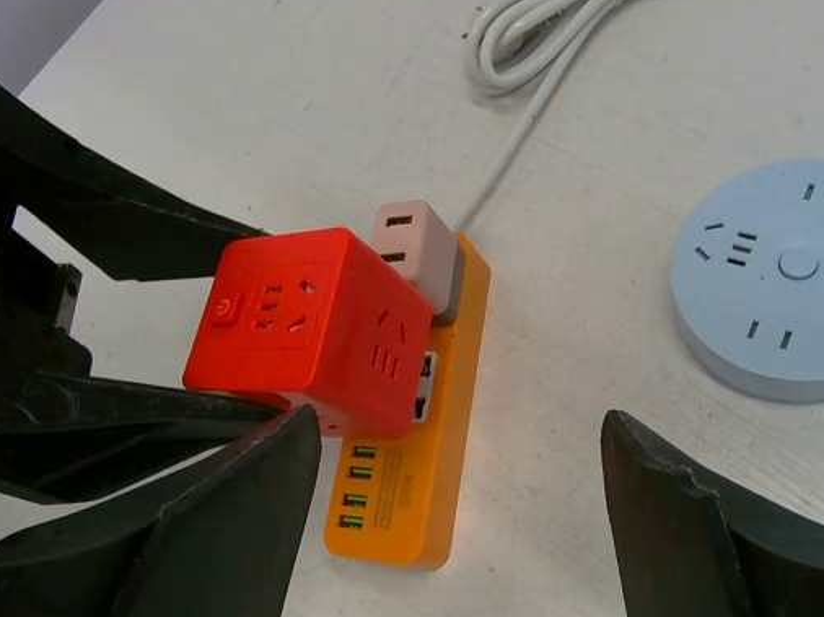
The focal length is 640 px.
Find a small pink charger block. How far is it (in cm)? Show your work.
Pixel: (414, 240)
Endpoints: (384, 207), (458, 287)
Apparent size = √((458 - 384)² + (287 - 207)²) = 109 px
Physical size ≈ 4.9 cm
Distance from the camera = focal length × physical size / apparent size = 640 × 4.9 / 109 = 28.8 cm
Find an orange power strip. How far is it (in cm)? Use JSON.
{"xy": [396, 487], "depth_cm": 27.7}
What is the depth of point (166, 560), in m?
0.081
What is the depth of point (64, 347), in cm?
23.0
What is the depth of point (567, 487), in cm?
28.4
